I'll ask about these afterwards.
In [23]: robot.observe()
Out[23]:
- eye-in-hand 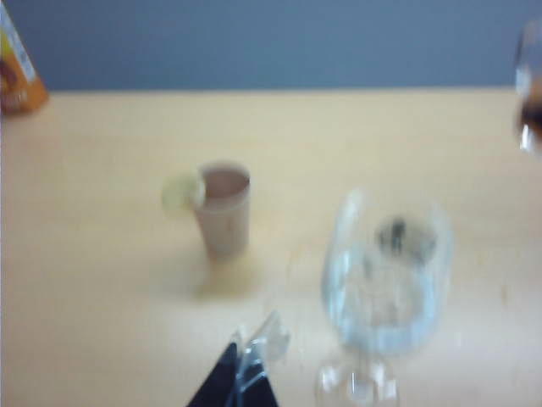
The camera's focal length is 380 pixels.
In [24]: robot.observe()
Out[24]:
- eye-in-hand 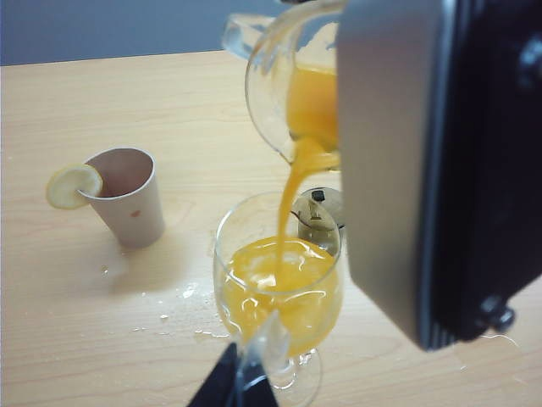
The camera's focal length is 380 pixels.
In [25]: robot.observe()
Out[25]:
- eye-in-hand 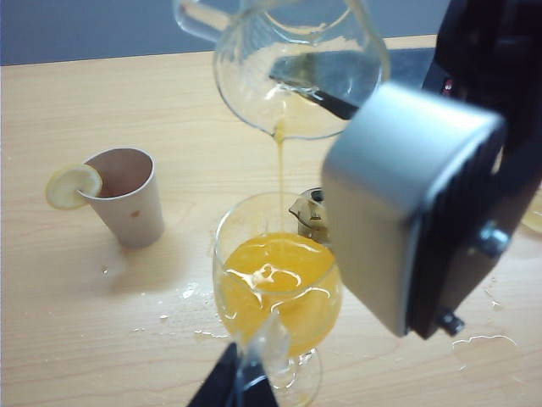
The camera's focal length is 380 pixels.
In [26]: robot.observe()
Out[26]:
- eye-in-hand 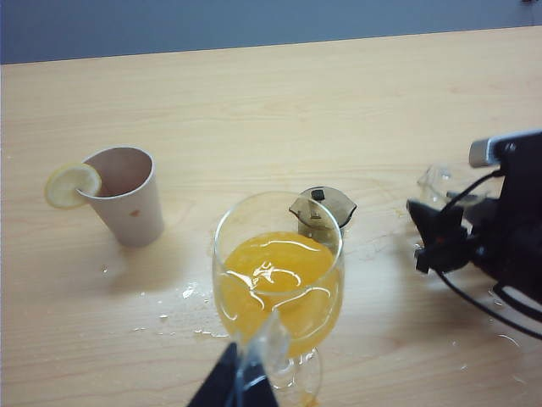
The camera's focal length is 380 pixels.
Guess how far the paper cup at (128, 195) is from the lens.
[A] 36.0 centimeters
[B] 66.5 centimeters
A
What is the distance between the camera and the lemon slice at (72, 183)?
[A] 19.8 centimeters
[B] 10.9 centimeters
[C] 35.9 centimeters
C
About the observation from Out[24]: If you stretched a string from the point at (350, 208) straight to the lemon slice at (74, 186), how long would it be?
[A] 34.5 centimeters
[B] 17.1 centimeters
A
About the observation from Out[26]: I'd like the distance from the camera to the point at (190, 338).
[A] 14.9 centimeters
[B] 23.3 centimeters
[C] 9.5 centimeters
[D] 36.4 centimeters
D
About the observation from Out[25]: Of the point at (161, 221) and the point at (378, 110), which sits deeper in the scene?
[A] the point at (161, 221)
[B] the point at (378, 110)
A
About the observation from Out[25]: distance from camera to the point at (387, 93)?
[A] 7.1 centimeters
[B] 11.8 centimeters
A
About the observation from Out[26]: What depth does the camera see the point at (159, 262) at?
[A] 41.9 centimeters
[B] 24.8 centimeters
A
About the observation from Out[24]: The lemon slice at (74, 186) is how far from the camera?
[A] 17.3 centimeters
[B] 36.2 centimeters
B
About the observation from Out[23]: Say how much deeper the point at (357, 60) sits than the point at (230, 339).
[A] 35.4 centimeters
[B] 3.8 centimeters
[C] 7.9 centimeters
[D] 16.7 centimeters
A
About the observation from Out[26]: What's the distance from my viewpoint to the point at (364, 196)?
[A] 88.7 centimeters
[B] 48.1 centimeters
B
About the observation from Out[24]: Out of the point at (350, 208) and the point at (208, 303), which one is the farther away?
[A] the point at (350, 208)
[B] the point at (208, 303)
B
